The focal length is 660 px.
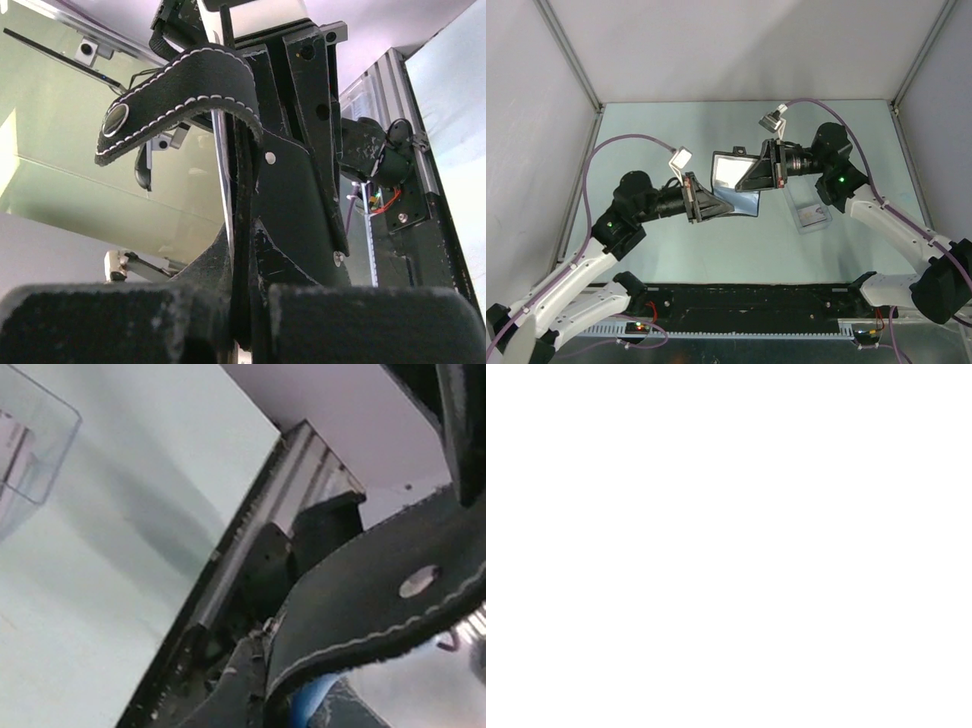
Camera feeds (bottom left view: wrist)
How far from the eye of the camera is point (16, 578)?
46.0cm

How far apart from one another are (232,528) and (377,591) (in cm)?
56.0

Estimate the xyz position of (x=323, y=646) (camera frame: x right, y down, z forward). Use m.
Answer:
(0.012, 0.014, 0.090)

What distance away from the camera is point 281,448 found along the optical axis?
78.8 centimetres

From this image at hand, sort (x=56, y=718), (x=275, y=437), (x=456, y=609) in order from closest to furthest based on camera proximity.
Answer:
1. (x=456, y=609)
2. (x=56, y=718)
3. (x=275, y=437)

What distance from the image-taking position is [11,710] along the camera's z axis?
416 millimetres

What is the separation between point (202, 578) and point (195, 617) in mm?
44

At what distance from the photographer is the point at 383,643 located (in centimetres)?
8.1

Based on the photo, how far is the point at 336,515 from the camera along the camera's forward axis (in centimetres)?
51.3

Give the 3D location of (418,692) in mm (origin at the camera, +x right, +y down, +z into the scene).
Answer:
(208, 173, 751)

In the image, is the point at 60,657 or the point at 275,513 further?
the point at 275,513

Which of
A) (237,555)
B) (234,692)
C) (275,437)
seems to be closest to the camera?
(234,692)

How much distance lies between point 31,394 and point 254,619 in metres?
0.263

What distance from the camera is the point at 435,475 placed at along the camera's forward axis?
2.706ft

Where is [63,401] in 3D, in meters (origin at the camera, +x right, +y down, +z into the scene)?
(-0.149, -0.121, 0.566)

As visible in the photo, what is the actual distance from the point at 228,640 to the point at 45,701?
0.566ft

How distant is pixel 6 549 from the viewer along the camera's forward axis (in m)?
0.466

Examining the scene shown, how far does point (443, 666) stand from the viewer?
2.687ft

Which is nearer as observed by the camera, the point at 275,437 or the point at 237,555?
the point at 237,555

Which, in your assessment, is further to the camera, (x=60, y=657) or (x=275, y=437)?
(x=275, y=437)

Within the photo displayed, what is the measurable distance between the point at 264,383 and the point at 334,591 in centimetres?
74.0

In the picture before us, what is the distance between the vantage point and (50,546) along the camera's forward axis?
0.493 m

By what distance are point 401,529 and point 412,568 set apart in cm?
1.4
